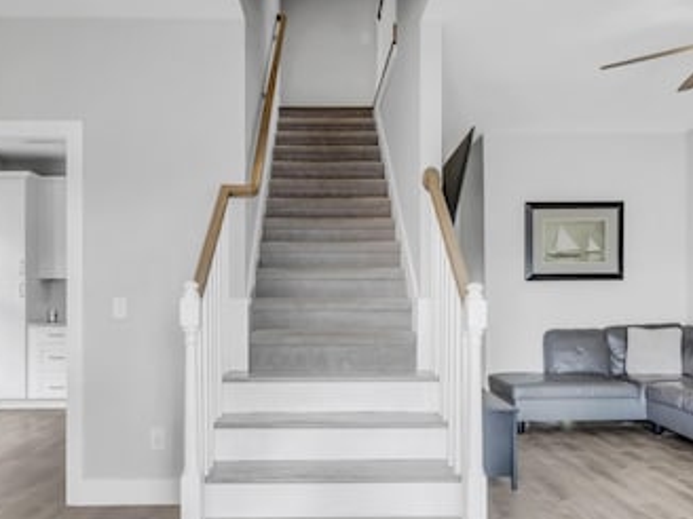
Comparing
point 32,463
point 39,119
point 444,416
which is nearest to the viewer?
point 444,416

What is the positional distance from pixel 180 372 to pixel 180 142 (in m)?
1.26

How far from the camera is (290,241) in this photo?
5030 mm

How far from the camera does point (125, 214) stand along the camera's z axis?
3.97 metres

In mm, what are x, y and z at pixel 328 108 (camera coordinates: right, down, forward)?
(-181, -1431, 7079)

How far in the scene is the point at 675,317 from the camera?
6780 mm

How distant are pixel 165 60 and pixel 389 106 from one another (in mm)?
2036

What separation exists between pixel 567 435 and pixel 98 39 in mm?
4471

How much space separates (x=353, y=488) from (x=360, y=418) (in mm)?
414

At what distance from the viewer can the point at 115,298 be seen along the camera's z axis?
394 centimetres

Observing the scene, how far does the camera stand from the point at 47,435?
563 centimetres

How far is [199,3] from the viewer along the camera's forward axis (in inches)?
151

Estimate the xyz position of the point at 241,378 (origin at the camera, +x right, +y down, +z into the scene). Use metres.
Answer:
(-0.52, 0.60, 3.57)

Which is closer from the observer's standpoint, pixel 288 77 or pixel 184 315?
pixel 184 315

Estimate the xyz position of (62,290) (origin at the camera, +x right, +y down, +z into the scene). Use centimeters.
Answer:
(-295, 32, 745)

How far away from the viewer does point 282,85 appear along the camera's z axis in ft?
25.4

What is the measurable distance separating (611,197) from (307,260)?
3.37 m

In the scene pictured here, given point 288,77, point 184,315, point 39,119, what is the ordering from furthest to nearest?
point 288,77, point 39,119, point 184,315

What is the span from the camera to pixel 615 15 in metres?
4.07

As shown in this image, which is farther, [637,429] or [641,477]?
[637,429]

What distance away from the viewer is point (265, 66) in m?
5.31

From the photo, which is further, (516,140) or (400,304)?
(516,140)

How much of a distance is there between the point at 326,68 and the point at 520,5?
414 cm
